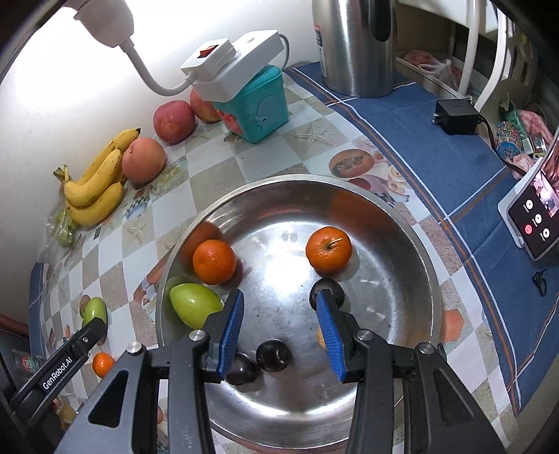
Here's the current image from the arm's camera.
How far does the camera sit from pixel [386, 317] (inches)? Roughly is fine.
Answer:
6 inches
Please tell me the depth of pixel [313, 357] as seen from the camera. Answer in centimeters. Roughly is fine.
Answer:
16 centimeters
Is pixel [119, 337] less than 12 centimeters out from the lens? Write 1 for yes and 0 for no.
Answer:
0
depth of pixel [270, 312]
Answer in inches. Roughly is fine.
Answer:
7 inches
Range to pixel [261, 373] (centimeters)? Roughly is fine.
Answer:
16 centimeters
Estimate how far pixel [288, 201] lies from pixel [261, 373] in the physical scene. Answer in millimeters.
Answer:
157 millimeters
